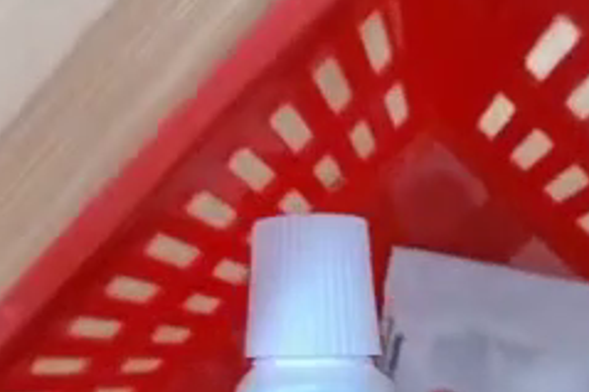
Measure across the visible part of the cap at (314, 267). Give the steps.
True span ≈ 1.8 cm
Opposite edges: (314, 215), (314, 356)
Apparent span = 356 − 215 = 141 px
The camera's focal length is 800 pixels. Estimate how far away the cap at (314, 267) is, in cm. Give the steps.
Depth = focal length × true span / apparent span = 800 × 1.8 / 141 = 10.2 cm
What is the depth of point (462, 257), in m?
0.131
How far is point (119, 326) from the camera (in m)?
0.108
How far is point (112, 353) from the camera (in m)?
0.115
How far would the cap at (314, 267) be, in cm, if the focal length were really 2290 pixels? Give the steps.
Depth = focal length × true span / apparent span = 2290 × 1.8 / 141 = 29.2 cm
